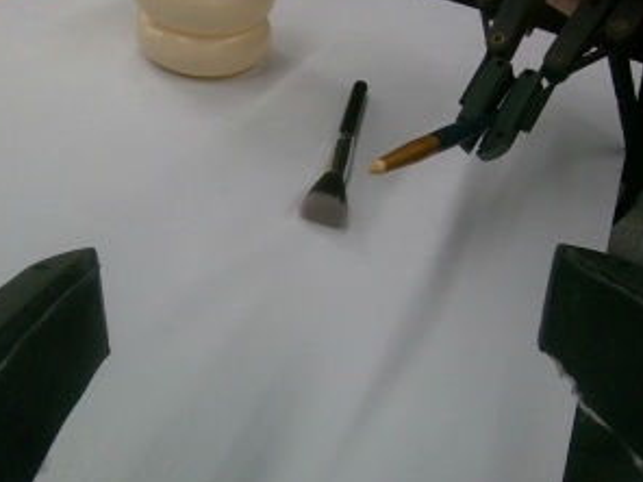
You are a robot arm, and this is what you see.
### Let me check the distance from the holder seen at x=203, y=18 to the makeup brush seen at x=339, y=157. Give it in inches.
My estimate is 5.2 in.

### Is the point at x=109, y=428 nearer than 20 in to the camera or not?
yes

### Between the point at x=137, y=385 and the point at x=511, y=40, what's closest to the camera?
The point at x=137, y=385 is in front.

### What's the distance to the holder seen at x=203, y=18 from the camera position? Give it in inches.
Its depth is about 11.8 in.

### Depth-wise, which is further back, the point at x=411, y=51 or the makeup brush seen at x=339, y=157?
The more distant is the point at x=411, y=51.

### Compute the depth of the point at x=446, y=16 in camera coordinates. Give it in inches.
Close to 19.3 in.

